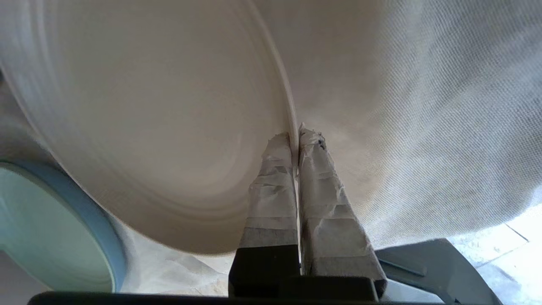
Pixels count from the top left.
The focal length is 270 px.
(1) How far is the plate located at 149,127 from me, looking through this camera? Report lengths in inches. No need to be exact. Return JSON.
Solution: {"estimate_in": 8}
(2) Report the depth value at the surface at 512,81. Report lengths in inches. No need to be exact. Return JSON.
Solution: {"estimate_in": 6}
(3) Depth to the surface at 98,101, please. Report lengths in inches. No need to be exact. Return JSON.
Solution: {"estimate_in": 8}
